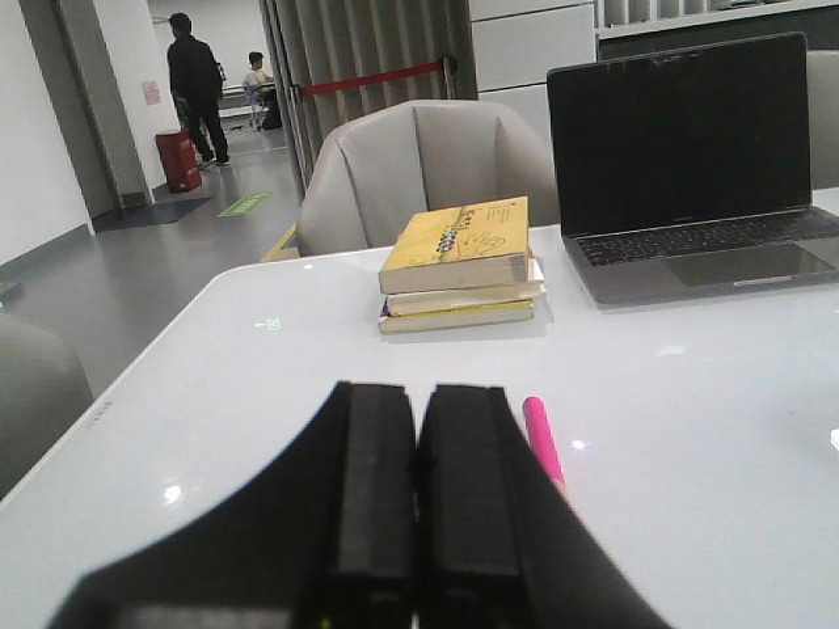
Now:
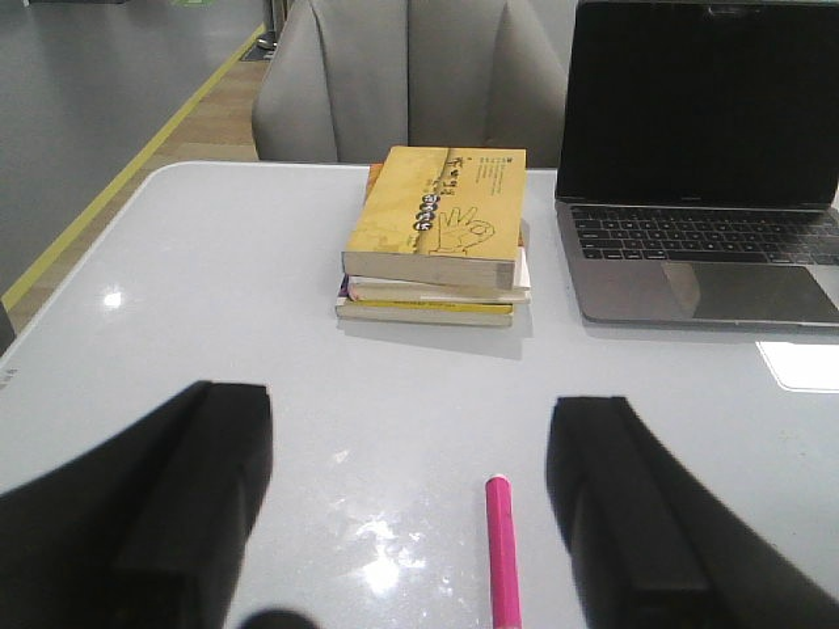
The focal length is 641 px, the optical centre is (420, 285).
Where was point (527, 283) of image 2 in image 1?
[541, 278]
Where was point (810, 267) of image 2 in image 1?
[798, 243]
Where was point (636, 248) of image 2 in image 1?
[638, 254]
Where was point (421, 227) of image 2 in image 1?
[443, 249]
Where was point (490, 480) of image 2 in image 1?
[527, 399]
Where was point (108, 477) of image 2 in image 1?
on the gripper
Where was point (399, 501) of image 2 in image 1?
hidden
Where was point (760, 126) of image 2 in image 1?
[725, 146]
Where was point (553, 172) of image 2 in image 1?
[557, 225]
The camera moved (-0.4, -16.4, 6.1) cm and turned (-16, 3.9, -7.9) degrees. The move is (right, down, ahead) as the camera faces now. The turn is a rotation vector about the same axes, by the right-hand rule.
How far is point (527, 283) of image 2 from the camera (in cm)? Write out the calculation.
Match in image 1: (541, 278)
Lens distortion: small
Without the rotation = (541, 278) rotated by (16, -3.9, 7.9) degrees = (512, 110)
Parallax in y = 110 − 283 = -173 px
Pixels from centre = 110 − 285 = -175 px
Depth = (focal length × move down − pixels from centre × move ahead) / parallax = (641 × (-16.4) − (-175) × 6.1) / (-173) = (-10512.4 − (-1067.5)) / (-173) = -9444.9 / (-173) = 54.6 cm
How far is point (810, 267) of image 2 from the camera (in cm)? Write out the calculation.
Match in image 1: (798, 243)
Lens distortion: small
Without the rotation = (798, 243) rotated by (16, -3.9, 7.9) degrees = (772, 112)
Parallax in y = 112 − 267 = -155 px
Pixels from centre = 112 − 285 = -173 px
Depth = (focal length × move down − pixels from centre × move ahead) / parallax = (641 × (-16.4) − (-173) × 6.1) / (-155) = (-10512.4 − (-1055.3)) / (-155) = -9457.1 / (-155) = 61.0 cm
